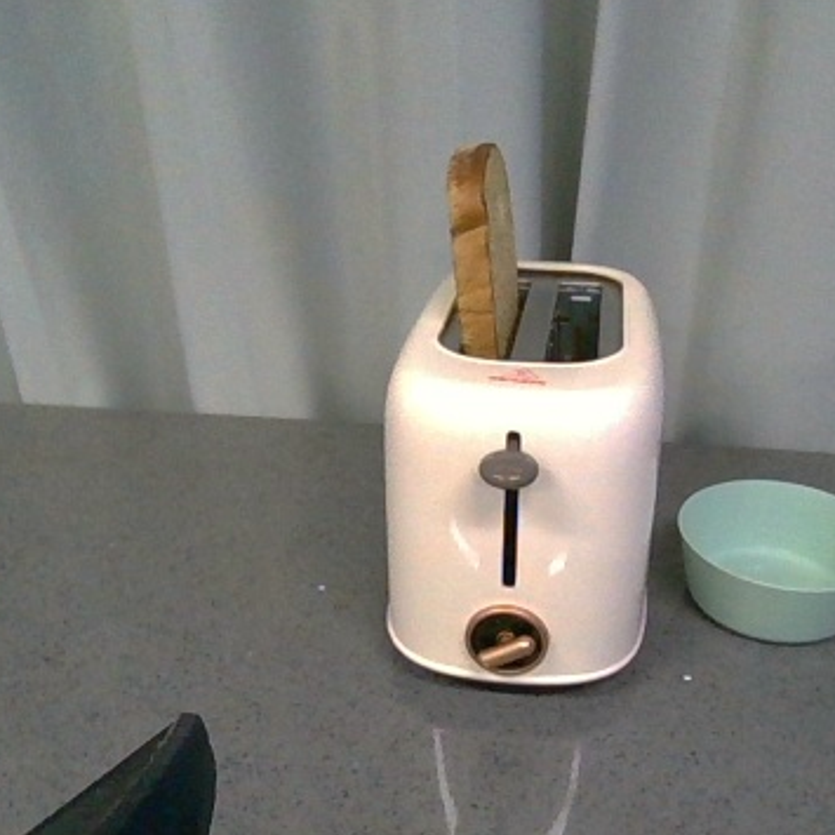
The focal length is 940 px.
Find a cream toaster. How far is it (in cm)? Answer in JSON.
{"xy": [520, 455], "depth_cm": 38.1}
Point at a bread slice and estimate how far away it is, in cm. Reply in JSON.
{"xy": [483, 238], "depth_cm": 42.6}
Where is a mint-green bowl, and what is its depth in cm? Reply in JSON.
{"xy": [786, 560], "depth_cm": 58.7}
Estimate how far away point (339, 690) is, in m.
0.475
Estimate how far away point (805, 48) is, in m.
0.582
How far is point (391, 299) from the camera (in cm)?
69.8
